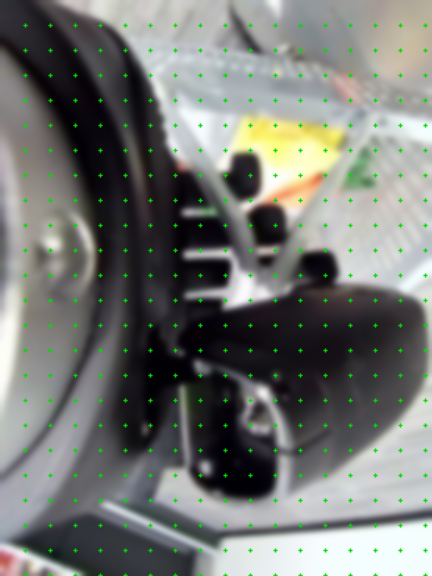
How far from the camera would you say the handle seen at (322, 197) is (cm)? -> 13.3 centimetres
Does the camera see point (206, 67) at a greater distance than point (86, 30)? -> Yes
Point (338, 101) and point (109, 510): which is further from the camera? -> Point (109, 510)
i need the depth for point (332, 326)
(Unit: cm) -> 6.7 centimetres
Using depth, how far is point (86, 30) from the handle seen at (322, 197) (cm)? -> 11.1 centimetres
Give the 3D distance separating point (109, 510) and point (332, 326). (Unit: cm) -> 239.8 centimetres
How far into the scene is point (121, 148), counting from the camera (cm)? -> 5.1 centimetres
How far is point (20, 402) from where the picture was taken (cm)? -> 3.8 centimetres
